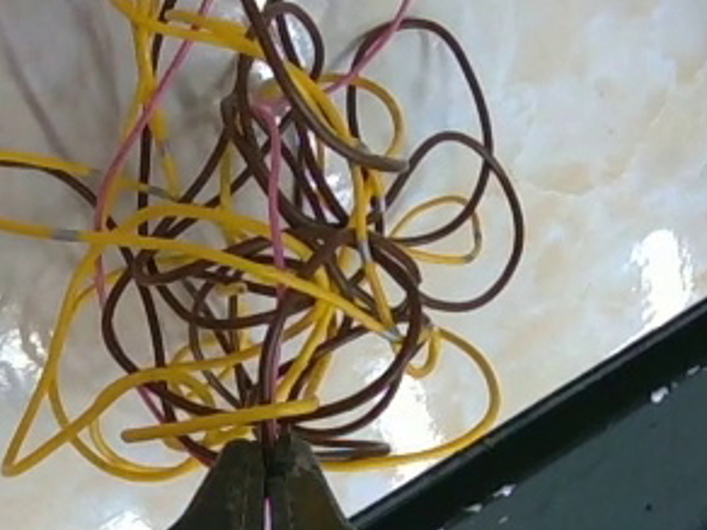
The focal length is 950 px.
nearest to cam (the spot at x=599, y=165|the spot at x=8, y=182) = The spot at x=8, y=182
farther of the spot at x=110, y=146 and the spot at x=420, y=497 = The spot at x=420, y=497
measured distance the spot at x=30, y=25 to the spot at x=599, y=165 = 139 mm
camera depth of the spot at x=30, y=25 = 166 mm
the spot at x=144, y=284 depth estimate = 180 mm
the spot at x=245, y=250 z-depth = 179 mm
